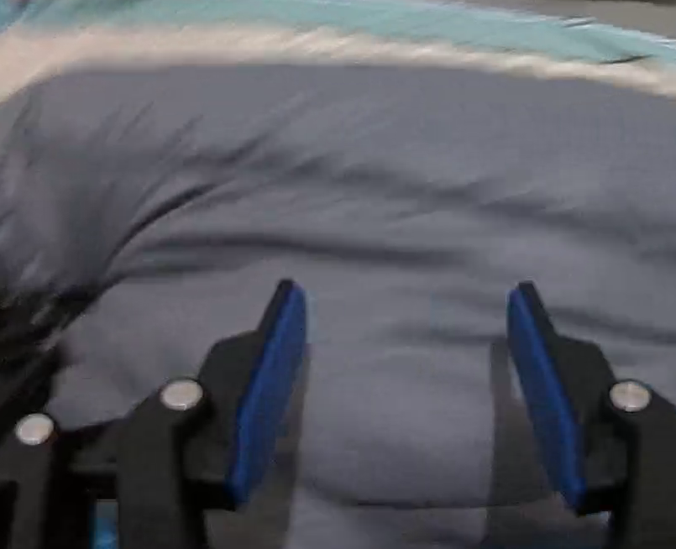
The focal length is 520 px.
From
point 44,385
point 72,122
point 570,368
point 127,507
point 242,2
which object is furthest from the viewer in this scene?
point 242,2

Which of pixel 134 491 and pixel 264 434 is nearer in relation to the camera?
pixel 134 491

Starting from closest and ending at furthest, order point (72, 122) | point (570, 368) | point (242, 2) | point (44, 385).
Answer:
point (570, 368), point (44, 385), point (72, 122), point (242, 2)

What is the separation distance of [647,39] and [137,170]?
45.6cm

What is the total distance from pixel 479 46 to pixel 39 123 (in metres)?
0.370

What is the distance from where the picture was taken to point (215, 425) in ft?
0.267

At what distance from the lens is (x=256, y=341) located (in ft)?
0.332

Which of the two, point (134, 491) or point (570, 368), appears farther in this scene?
point (570, 368)

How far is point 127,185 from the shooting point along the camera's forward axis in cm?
21.3

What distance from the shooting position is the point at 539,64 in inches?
15.53

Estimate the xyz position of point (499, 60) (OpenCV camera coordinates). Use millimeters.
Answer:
(140, -185, 405)

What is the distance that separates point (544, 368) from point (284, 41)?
0.460m

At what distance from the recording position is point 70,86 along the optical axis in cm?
23.6

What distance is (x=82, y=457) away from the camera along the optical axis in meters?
0.076

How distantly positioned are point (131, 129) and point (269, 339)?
155 mm

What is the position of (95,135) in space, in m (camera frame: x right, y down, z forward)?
(-0.117, -0.060, 0.219)

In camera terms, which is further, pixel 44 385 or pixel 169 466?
pixel 44 385

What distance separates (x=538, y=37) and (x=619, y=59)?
8.2cm

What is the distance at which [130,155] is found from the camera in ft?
0.693

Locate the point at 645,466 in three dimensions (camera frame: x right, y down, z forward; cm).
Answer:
(4.2, 3.0, 6.1)

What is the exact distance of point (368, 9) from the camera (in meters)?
0.486

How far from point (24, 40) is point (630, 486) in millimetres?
820

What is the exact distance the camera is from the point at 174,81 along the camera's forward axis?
219mm
